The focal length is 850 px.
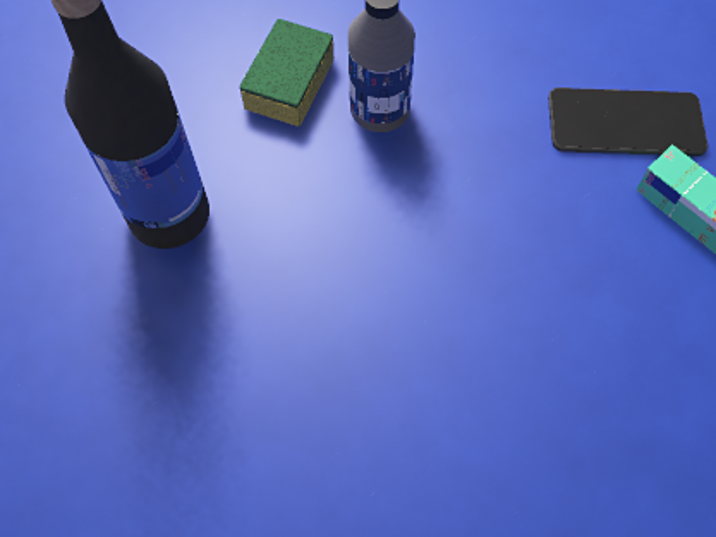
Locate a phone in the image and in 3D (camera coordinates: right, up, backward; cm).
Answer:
(625, 120), at (27.3, 15.0, -84.0)

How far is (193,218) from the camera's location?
2.536 ft

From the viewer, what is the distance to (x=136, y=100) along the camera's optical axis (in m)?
0.616

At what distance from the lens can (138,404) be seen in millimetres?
732

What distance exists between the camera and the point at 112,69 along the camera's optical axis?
59.4 cm

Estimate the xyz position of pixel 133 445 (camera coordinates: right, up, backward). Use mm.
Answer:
(-183, -144, -718)

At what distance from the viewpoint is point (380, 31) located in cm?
72.9

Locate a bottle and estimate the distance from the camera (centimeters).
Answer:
(380, 60), 74.5 centimeters

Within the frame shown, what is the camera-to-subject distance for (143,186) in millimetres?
693

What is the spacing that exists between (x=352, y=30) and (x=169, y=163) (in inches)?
8.07

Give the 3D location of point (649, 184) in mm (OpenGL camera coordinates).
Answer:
(279, 80, -791)

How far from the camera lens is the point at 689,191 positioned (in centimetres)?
76.5

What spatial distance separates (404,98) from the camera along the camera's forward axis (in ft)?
2.663
